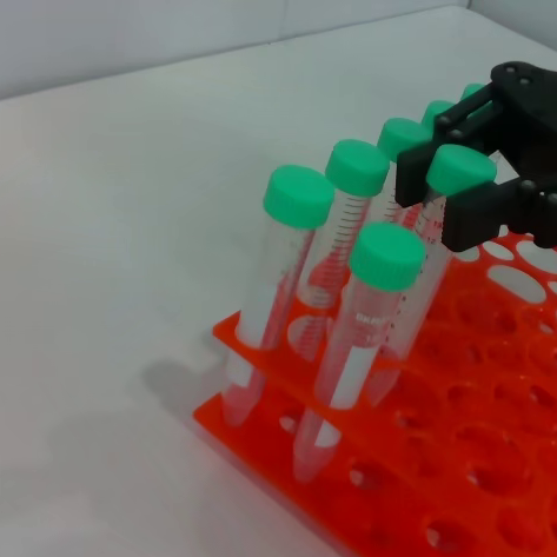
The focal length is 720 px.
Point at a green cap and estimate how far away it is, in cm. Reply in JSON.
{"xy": [386, 258], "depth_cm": 20.0}
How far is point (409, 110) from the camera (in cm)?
59.6
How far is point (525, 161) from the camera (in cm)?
25.4
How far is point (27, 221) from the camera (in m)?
0.35
